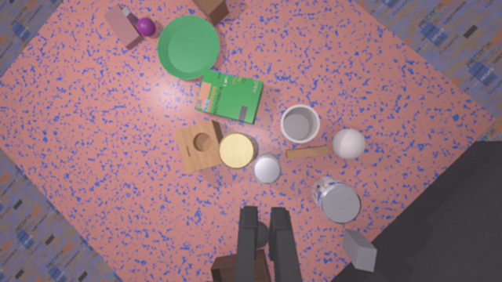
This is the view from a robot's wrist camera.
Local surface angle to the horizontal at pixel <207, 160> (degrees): 0
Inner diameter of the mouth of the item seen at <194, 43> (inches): 6.1
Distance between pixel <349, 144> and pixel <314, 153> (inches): 2.8
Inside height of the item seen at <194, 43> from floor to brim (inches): 0.6
